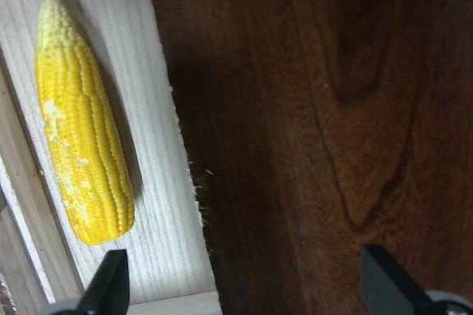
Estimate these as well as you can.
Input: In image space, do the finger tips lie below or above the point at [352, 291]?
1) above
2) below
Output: 1
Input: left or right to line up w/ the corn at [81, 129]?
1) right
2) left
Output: 2
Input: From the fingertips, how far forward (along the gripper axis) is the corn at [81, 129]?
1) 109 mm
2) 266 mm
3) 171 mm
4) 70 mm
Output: 1
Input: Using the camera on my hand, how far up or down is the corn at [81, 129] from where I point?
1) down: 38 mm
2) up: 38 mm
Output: 2
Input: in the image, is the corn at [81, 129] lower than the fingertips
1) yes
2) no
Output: 2
